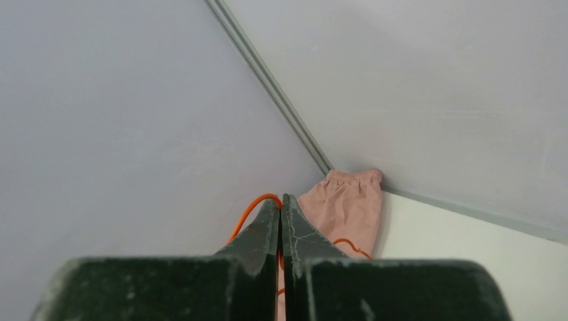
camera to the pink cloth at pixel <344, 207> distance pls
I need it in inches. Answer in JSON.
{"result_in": 31.0}
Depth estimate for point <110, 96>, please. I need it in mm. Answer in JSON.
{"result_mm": 664}
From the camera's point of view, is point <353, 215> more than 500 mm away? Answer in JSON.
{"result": true}
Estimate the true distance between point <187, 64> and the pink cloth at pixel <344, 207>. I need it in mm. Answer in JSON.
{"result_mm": 514}
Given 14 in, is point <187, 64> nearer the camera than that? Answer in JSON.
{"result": false}
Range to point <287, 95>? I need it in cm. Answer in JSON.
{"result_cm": 85.2}
